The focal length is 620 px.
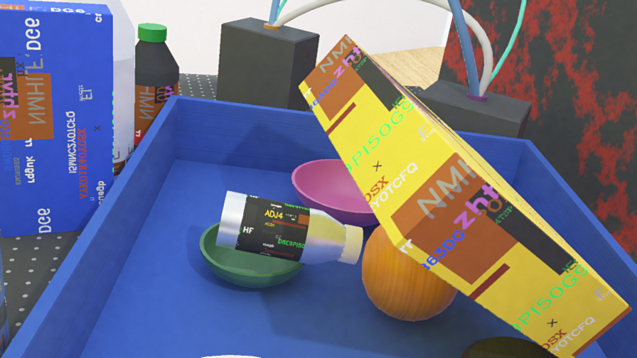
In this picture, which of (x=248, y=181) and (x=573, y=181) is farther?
(x=573, y=181)

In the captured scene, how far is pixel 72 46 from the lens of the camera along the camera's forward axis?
468 millimetres

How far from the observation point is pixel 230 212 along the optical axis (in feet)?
1.505

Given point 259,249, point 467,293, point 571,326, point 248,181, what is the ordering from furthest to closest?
point 248,181
point 259,249
point 571,326
point 467,293

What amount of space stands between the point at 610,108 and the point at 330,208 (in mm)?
379

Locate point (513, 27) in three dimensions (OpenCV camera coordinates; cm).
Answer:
(28.5, -22.2, 90.1)

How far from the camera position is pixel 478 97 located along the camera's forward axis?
0.743 meters

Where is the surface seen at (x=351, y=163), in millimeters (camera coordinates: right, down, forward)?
(20, -10, 373)

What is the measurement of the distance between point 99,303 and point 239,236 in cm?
10.9

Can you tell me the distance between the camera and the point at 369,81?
0.405 meters

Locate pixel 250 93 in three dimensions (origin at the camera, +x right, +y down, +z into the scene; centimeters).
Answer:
(-9.4, -11.8, 85.2)

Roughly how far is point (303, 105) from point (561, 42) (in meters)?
0.354

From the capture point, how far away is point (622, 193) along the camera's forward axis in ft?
2.300

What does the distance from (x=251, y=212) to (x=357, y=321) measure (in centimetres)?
11.8

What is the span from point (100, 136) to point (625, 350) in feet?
1.443

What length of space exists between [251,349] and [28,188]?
0.232 m

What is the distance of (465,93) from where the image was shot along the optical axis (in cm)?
77.0

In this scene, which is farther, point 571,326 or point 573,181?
point 573,181

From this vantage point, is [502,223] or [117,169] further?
[117,169]

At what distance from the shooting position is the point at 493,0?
95.1 cm

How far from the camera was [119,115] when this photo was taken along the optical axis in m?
0.585

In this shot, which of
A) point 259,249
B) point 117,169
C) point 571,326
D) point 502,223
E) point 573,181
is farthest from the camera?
point 573,181

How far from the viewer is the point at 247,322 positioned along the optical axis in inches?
17.97
